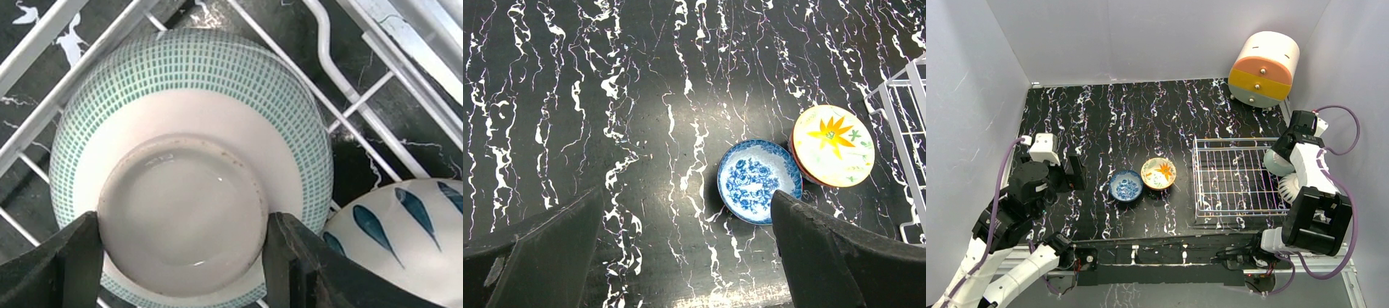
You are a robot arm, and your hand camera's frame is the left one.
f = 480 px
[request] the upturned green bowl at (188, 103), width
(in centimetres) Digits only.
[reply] 7.9
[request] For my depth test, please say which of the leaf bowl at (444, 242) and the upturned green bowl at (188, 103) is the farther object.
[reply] leaf bowl
